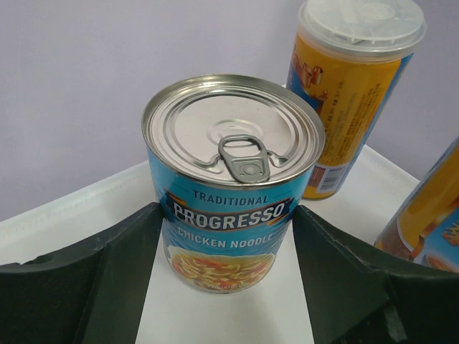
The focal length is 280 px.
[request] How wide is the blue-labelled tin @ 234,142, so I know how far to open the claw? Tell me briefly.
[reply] 0.072 m, roughly.
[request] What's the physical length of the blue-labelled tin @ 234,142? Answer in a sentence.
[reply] It's about 0.125 m long.
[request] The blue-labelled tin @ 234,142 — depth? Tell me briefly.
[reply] 0.126 m, roughly.
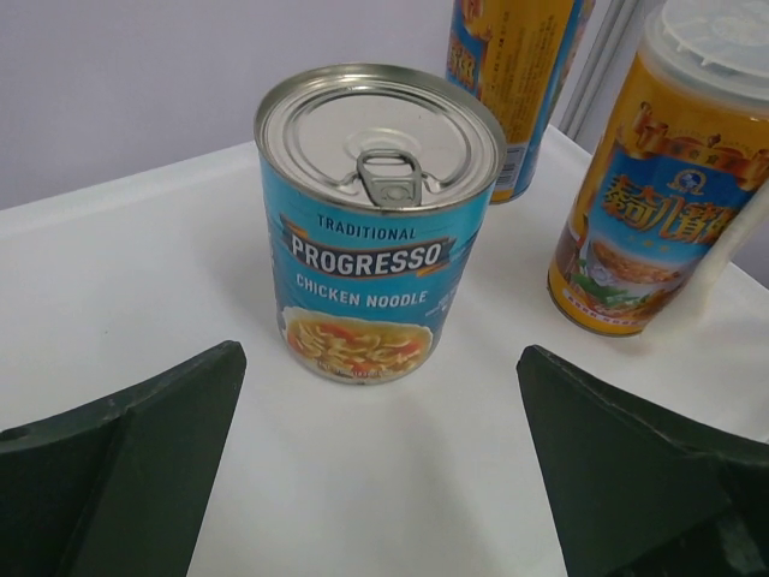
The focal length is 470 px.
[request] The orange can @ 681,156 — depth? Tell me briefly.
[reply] 0.158 m, roughly.
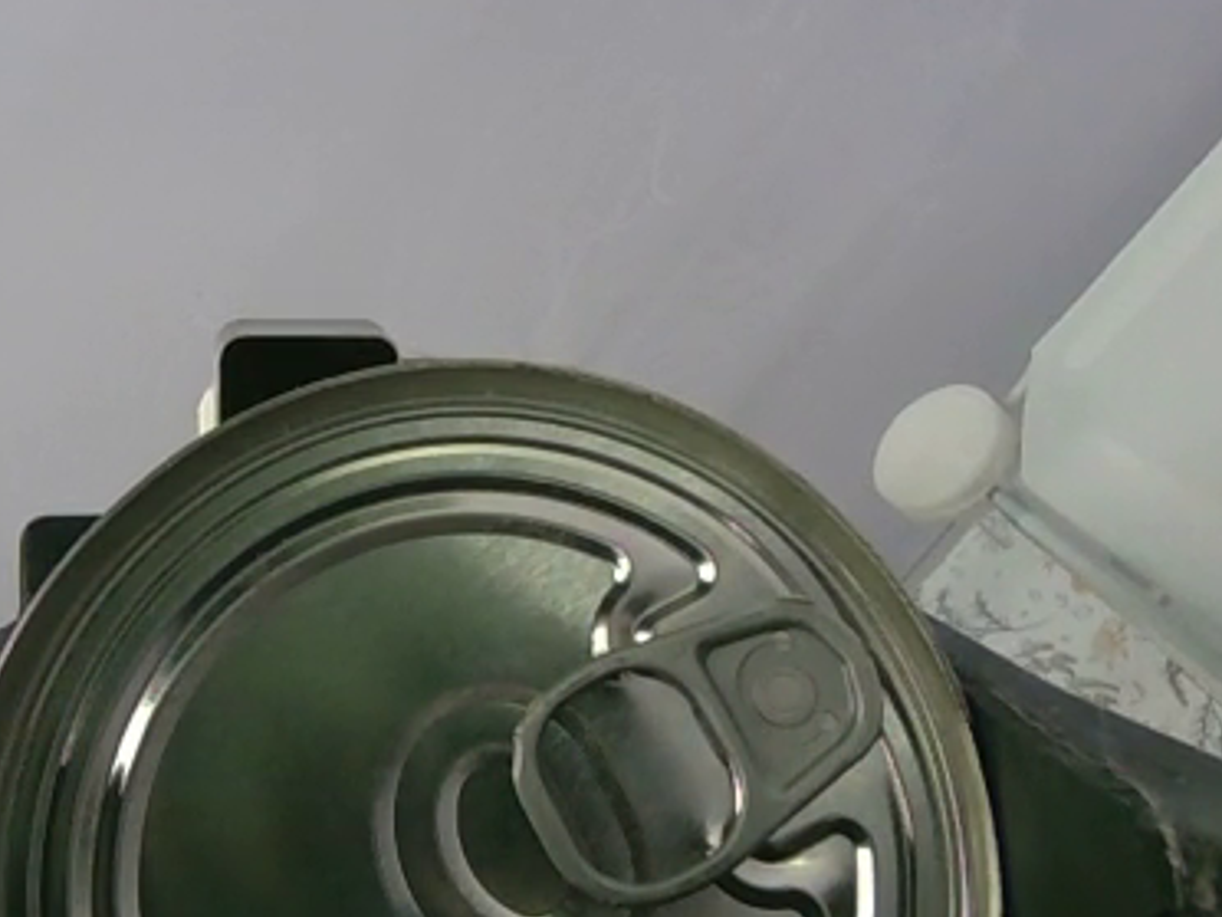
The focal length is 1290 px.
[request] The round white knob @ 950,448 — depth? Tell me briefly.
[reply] 0.312 m, roughly.
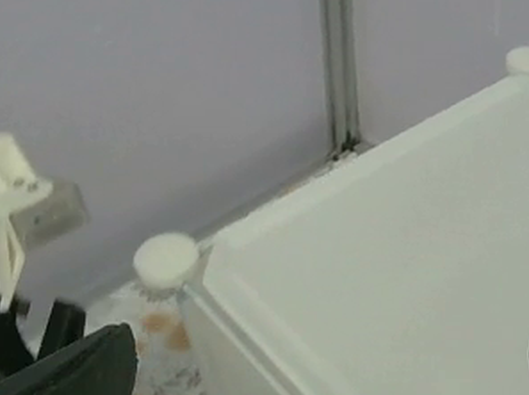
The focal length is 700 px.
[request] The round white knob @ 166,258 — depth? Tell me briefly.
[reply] 0.381 m, roughly.
